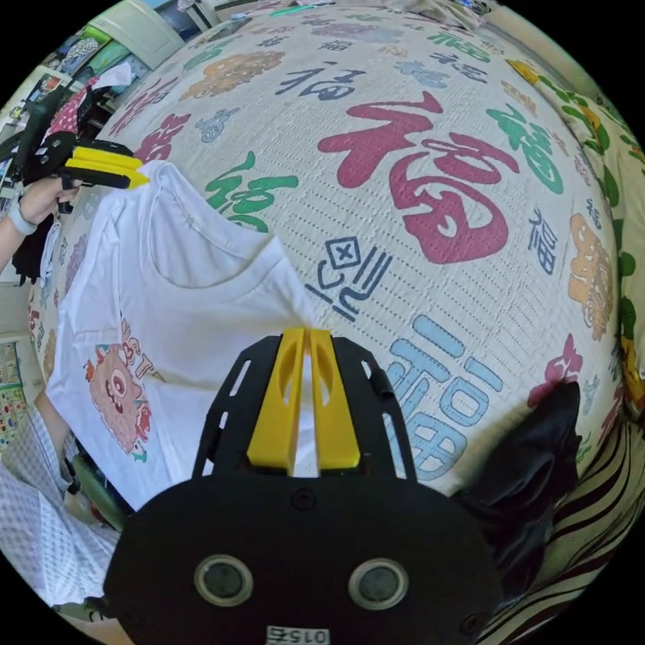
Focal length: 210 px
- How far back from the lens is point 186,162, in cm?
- 20.0 cm
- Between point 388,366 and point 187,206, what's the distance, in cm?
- 27.7 cm
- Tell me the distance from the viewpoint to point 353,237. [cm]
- 18.0 cm
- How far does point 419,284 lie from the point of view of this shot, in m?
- 0.175 m
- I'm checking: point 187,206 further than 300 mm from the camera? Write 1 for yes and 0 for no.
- 0
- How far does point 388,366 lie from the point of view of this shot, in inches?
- 7.1 in
